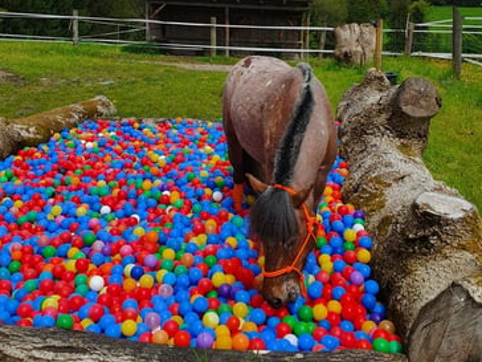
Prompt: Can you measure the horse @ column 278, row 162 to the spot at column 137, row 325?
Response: roughly 1.12 m

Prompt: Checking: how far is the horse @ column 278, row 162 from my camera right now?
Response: roughly 3.49 m

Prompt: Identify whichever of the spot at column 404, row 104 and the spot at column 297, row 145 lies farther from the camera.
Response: the spot at column 404, row 104

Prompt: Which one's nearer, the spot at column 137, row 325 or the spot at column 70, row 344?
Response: the spot at column 70, row 344

